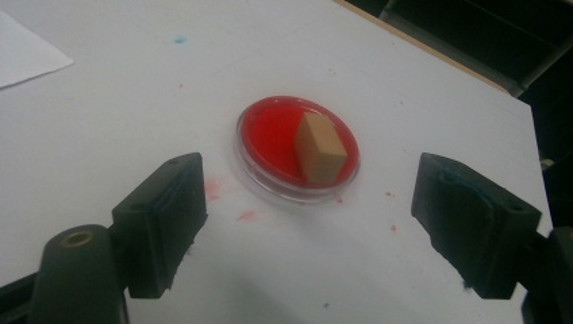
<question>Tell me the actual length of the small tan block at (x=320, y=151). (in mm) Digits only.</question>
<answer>40</answer>
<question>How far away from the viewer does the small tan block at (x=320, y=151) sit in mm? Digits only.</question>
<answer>141</answer>
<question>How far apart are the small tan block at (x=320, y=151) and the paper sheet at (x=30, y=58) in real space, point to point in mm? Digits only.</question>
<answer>185</answer>
